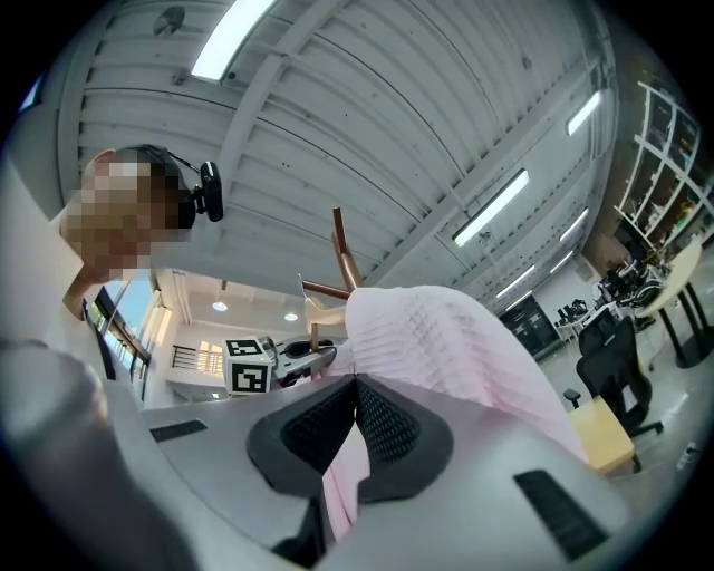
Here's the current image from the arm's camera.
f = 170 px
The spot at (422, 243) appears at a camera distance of 6 ft.
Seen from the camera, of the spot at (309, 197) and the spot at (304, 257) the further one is the spot at (304, 257).
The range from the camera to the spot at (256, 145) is 3 ft.
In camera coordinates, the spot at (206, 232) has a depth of 4 ft.
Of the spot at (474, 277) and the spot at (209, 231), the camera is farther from the spot at (474, 277).
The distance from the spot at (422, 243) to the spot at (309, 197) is 4 ft.
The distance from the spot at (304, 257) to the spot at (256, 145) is 4 ft.
